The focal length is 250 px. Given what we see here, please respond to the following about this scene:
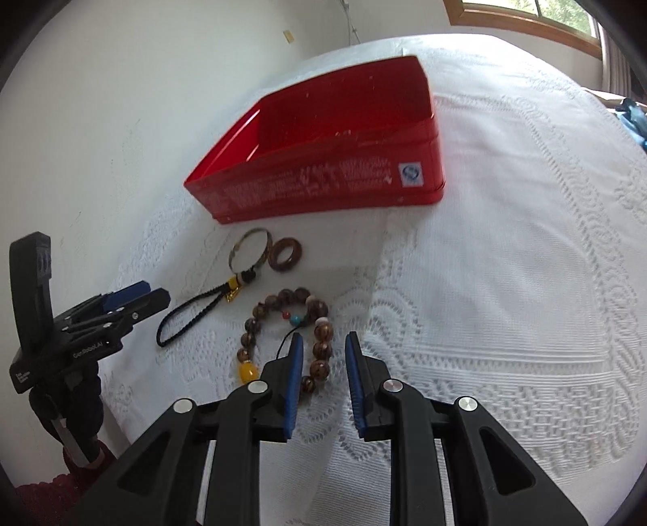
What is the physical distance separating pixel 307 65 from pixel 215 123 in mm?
445

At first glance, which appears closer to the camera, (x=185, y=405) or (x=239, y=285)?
(x=185, y=405)

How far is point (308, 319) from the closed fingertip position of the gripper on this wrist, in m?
0.032

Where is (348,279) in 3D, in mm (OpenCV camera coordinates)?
(16, 2, 165)

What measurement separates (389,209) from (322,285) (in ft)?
0.256

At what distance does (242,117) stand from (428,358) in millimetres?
367

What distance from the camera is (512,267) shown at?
0.120 m

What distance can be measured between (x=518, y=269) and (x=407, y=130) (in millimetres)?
107

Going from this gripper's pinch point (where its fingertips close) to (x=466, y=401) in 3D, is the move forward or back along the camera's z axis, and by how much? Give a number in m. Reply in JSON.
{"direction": "back", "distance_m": 0.061}

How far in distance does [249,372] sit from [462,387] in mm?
127

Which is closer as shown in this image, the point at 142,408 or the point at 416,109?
the point at 142,408

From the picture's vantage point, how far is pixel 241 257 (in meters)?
0.225

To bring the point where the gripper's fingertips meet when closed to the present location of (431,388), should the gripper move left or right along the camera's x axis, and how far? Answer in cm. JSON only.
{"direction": "right", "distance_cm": 5.4}

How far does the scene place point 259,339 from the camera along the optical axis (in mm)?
169

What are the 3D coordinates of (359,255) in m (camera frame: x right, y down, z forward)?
(0.025, -0.015, 0.172)

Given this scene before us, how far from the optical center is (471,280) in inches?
5.08

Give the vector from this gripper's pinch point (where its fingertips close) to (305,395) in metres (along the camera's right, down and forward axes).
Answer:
(-0.012, 0.033, 0.006)

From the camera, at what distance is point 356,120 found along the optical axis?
0.930 ft

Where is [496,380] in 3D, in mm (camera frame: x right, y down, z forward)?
(88, 53, 95)

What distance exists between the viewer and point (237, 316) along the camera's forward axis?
0.189 meters

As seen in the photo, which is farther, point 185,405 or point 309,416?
point 309,416

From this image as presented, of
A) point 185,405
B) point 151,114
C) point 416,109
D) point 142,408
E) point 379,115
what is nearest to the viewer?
point 185,405

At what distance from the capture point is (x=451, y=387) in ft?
0.345

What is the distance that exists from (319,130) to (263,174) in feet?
0.567

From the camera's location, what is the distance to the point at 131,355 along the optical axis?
236mm

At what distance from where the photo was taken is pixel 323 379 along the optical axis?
133 millimetres

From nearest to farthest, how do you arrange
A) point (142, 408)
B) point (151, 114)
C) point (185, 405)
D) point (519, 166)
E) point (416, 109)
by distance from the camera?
point (185, 405)
point (519, 166)
point (142, 408)
point (416, 109)
point (151, 114)
